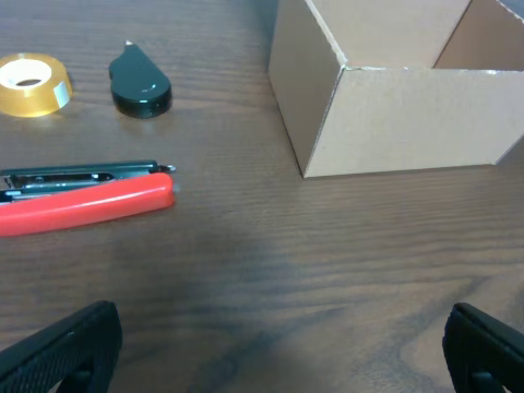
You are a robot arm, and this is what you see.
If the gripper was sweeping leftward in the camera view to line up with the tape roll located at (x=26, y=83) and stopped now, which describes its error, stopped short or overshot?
stopped short
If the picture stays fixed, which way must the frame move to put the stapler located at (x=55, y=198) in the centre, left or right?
left
